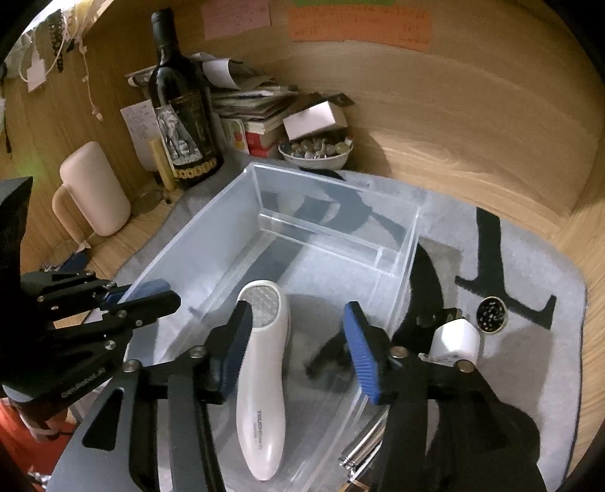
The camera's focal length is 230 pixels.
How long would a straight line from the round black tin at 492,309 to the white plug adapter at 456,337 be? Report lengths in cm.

6.9 cm

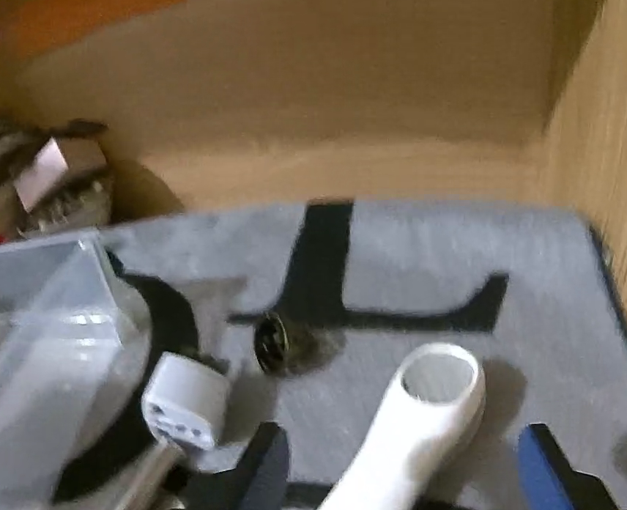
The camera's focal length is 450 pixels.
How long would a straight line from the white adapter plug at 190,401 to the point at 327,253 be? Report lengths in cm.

16.2 cm

